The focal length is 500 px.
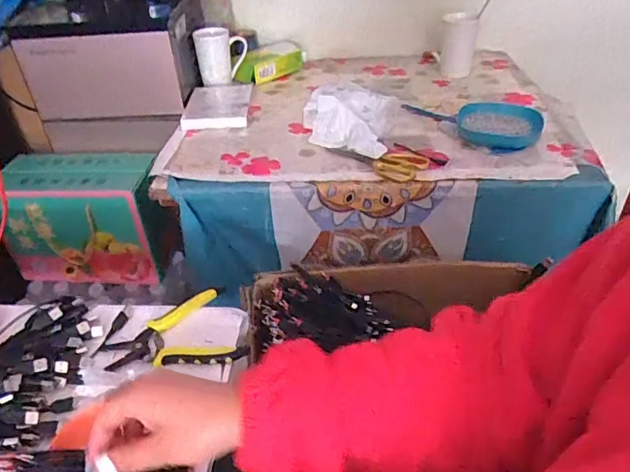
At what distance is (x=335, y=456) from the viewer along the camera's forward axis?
1.181 feet

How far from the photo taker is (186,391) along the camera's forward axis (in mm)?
357

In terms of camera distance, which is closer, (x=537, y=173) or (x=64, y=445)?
(x=64, y=445)

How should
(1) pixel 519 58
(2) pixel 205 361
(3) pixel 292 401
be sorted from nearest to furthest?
1. (3) pixel 292 401
2. (2) pixel 205 361
3. (1) pixel 519 58

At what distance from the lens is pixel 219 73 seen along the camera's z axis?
1.103m

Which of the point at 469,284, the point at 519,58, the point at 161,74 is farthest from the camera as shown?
the point at 519,58

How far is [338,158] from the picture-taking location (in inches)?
33.58

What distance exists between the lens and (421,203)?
80.6 centimetres

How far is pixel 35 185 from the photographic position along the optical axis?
96.0 centimetres

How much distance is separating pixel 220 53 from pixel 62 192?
0.438 meters

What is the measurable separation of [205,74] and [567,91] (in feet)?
3.193

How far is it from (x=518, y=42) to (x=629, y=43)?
32.0cm

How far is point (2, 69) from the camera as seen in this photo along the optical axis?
3.270ft

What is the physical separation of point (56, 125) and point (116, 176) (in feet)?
0.723

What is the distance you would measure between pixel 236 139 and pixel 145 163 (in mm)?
214

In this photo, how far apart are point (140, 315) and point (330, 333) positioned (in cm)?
23.8

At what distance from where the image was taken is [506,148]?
85.2 centimetres

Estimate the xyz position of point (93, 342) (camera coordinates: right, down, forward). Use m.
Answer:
(-0.255, 0.123, 0.562)

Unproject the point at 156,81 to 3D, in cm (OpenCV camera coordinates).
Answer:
(-31.5, -30.7, 99.8)

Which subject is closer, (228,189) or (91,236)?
(228,189)

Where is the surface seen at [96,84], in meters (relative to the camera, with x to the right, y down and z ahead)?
(-0.442, -0.306, 1.008)

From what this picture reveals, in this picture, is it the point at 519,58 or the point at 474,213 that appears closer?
the point at 474,213

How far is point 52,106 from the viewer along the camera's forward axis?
102.6 centimetres
